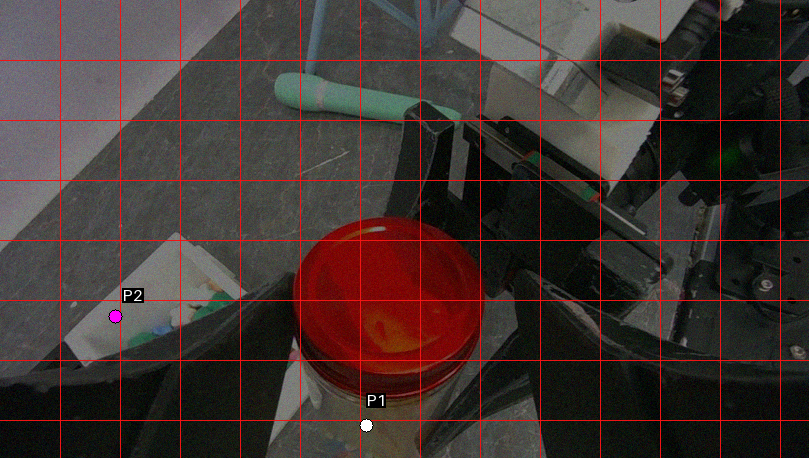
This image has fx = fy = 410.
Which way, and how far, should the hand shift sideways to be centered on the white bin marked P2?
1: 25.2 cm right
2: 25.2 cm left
2
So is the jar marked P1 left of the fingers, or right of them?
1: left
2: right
1
